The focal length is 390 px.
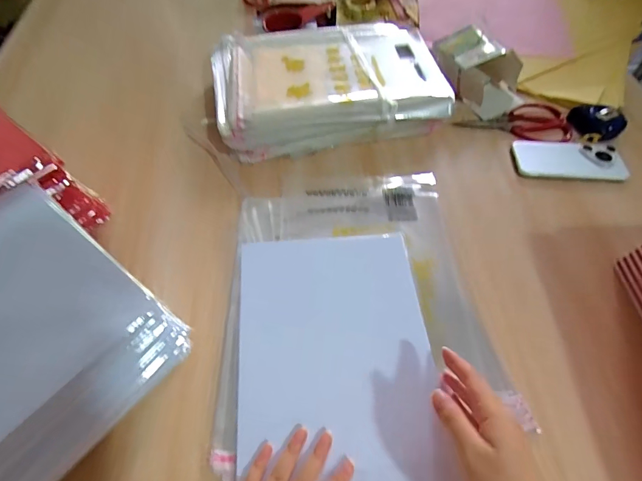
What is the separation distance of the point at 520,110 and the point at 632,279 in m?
0.34

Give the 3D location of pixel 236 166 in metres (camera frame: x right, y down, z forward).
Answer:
(-0.130, -0.114, 0.597)

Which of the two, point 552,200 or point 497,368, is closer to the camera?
point 497,368

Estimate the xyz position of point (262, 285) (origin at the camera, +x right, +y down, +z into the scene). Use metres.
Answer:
(-0.072, 0.056, 0.477)

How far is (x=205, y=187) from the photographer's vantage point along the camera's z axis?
573 mm

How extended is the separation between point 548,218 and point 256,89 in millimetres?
476

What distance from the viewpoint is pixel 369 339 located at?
0.44 metres

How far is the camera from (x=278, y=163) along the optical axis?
1.970 feet

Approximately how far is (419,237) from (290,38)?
1.475ft

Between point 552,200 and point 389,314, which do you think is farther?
point 552,200

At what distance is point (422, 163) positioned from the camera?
0.61 m

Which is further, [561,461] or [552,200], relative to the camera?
[552,200]

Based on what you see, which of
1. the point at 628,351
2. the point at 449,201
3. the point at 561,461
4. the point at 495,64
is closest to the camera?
the point at 561,461

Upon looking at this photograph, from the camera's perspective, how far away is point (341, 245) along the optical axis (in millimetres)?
515

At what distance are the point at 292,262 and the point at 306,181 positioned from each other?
0.470ft

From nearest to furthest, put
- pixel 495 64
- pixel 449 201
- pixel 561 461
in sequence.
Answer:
pixel 561 461, pixel 449 201, pixel 495 64

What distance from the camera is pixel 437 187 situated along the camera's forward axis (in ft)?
1.90

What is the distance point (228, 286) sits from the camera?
481mm

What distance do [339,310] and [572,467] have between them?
0.27 meters

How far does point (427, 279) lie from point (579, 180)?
32.2cm

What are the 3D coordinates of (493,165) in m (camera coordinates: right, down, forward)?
(0.270, -0.118, 0.609)

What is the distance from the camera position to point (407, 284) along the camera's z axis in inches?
18.97

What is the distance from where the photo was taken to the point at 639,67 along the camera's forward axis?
2.06 meters
